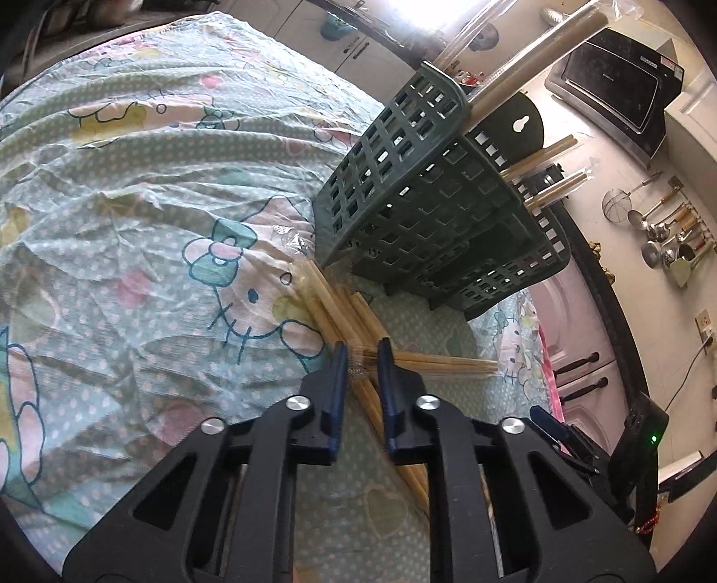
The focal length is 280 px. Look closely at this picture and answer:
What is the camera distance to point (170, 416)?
71 millimetres

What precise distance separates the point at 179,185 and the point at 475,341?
25.6cm

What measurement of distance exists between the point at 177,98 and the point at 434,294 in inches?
10.02

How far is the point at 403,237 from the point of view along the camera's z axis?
0.144 meters

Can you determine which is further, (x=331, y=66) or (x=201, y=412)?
(x=331, y=66)

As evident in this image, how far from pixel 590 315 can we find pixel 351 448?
22.77 inches

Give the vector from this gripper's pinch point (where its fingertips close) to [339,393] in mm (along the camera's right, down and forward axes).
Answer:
(-6, 1, -43)

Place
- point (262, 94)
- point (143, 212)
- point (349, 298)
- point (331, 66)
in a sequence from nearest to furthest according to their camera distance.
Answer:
point (143, 212) → point (349, 298) → point (262, 94) → point (331, 66)

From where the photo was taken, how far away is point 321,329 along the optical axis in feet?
0.434

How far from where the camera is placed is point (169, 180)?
0.371 ft

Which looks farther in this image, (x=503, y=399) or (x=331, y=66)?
(x=331, y=66)

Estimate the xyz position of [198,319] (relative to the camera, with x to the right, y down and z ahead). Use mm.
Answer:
(-63, 13, 95)

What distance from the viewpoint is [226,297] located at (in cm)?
10.9

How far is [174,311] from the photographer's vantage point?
0.090 metres

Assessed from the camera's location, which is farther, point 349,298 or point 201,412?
point 349,298

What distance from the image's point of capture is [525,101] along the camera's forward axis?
0.435 feet

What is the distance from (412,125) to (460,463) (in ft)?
0.431

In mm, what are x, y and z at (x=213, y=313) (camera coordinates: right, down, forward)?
(-58, 11, 101)

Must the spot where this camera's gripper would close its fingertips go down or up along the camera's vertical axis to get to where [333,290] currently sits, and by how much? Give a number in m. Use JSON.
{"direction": "up", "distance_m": 0.032}

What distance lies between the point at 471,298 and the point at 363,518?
18.4cm

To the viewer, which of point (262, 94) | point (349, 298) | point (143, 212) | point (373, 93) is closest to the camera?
point (143, 212)

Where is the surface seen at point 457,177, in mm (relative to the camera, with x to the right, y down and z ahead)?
(44, -48, 110)

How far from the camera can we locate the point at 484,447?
2.45 inches

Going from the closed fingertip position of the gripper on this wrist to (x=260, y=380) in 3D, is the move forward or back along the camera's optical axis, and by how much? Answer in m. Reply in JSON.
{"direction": "back", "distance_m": 0.029}

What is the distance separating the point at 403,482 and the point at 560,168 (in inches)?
53.54

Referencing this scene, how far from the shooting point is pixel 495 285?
0.205 meters

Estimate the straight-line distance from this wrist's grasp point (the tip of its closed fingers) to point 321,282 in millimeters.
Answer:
42
